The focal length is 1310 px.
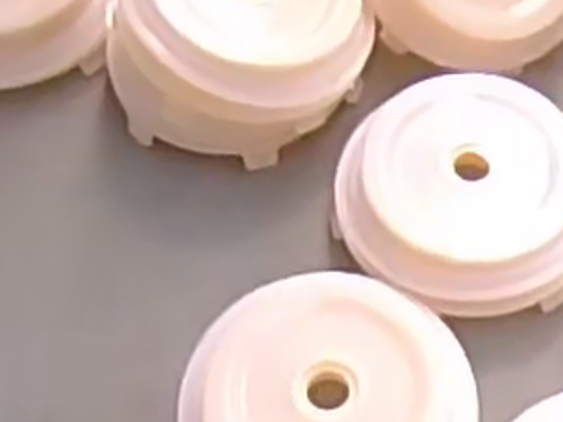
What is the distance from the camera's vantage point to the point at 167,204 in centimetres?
30.4

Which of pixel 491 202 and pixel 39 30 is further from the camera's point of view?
pixel 39 30

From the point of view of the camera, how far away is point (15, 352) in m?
0.29

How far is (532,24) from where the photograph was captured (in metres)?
0.30

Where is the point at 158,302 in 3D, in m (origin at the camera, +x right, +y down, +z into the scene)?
(-0.026, 0.020, 0.291)

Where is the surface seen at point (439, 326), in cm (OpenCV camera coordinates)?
(3.2, 2.4, 26.8)

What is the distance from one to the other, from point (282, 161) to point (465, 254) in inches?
2.11

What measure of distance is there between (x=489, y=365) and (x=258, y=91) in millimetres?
77

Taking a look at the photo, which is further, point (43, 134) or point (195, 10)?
point (43, 134)

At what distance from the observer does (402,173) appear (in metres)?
0.28

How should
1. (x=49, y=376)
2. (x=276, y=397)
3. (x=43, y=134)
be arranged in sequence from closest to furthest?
(x=276, y=397)
(x=49, y=376)
(x=43, y=134)

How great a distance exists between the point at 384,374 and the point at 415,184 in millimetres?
45

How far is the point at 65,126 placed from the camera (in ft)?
1.04

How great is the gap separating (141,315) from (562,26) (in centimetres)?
11.9

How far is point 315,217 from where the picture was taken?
29.9cm

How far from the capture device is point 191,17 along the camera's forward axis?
285 mm

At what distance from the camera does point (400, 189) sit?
27.9 cm

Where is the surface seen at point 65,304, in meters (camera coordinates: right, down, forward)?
(-0.047, 0.020, 0.294)

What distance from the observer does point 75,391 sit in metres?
0.28

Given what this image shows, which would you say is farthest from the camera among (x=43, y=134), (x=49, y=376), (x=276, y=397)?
(x=43, y=134)

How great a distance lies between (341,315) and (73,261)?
6.9 centimetres

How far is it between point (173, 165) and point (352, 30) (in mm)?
53

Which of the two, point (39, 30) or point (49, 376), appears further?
point (39, 30)
